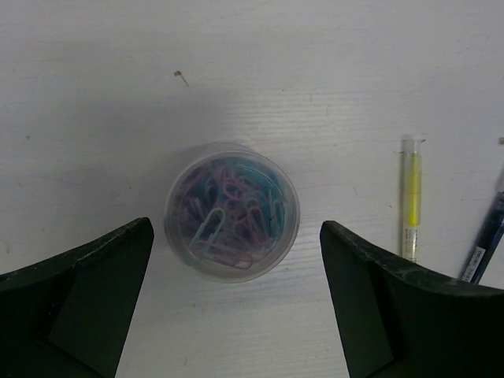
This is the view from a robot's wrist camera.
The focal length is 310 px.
1. How far do I need to slide sideways to line up with the yellow pen at (412,173)? Answer in metres. Digits only. Positive means right.
0.109
2. Straight-line distance, gripper fingertips to the dark blue pen at (491,234)? Answer in metres. Digits only.
0.179
3. how far ahead of the gripper tips is the yellow pen at (412,173) along its axis
Answer in metres. Digits only.
0.050
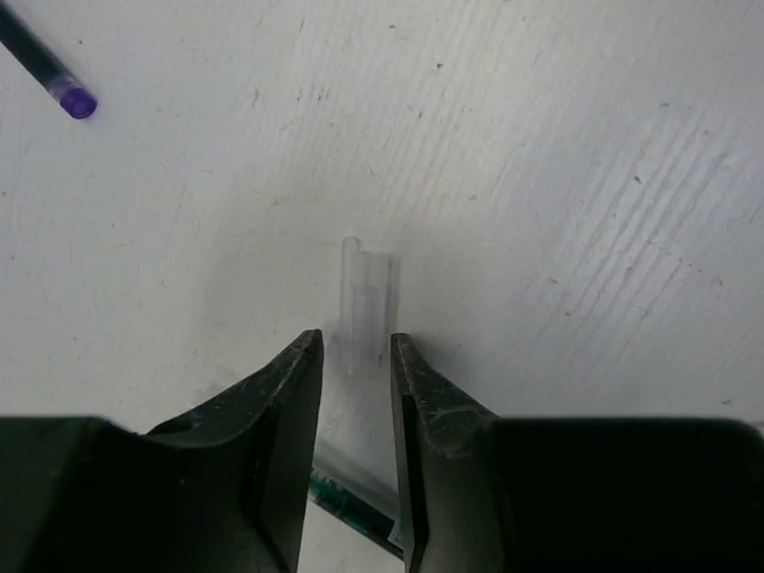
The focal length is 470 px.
4. How far do I need to slide sideways to line up with the purple-ended pen at (51,72)? Answer in metres. Digits only. Positive means right.
-0.102
5. how far ahead of the gripper tips is the purple-ended pen at (51,72) along its axis
Answer in metres. Digits only.
0.072
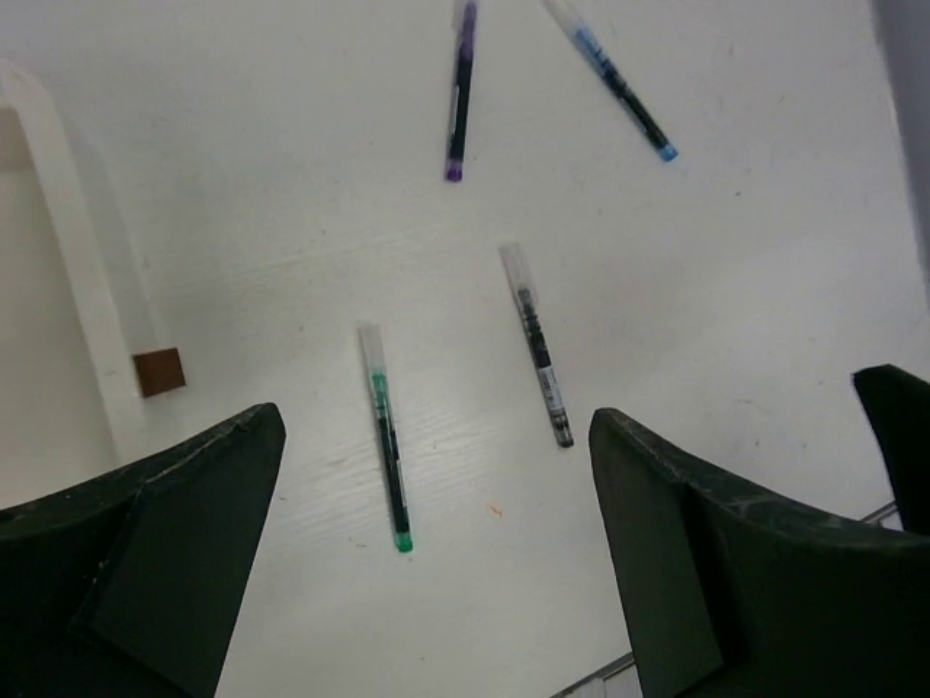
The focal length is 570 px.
6. How far do I need to slide sideways to line up with the blue-ended pen at (618,87)? Answer in metres. Digits only. Positive means right.
0.118
7. how far ahead of the gripper tips is the purple-ended pen at (454,160) along its axis
Answer in metres. Digits only.
0.239
